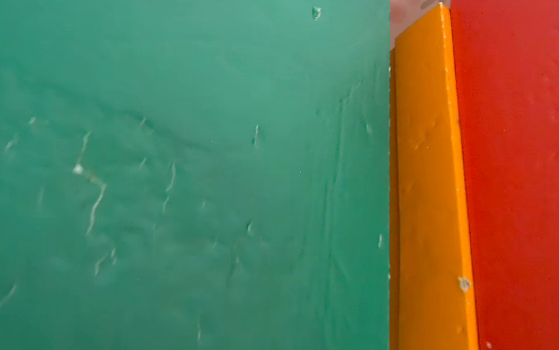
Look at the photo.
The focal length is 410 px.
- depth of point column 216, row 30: 6.4 inches
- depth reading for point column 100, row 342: 4.1 inches
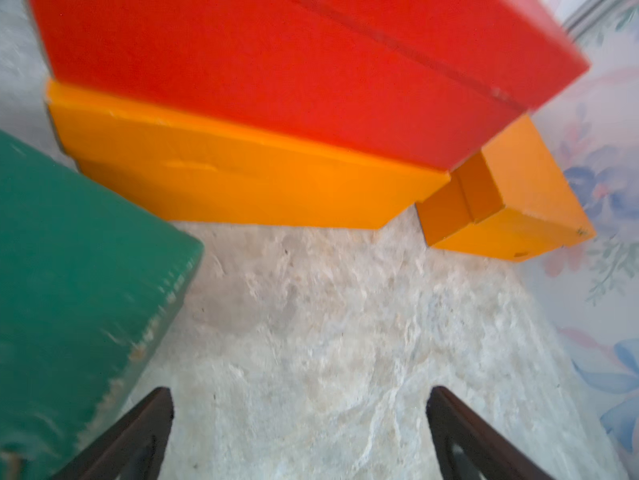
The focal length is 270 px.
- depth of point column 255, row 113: 7.1 inches
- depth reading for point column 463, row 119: 9.1 inches
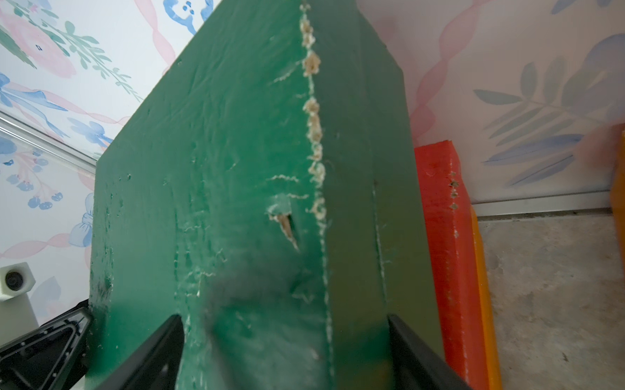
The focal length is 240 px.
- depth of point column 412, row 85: 10.8 inches
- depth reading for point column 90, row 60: 12.6 inches
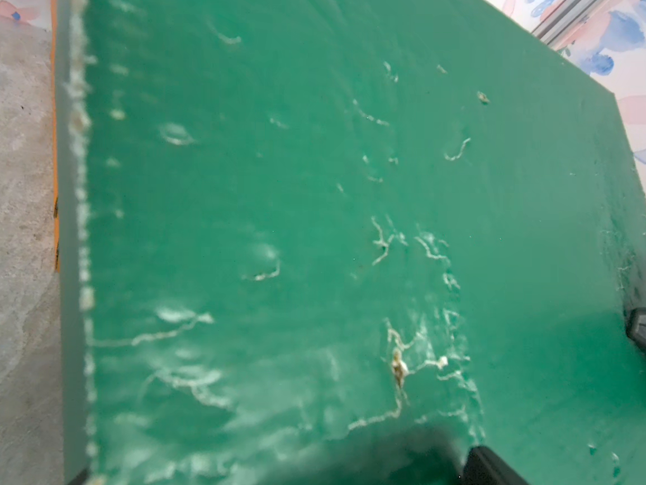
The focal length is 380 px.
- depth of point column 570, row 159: 8.0 inches
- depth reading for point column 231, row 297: 2.6 inches
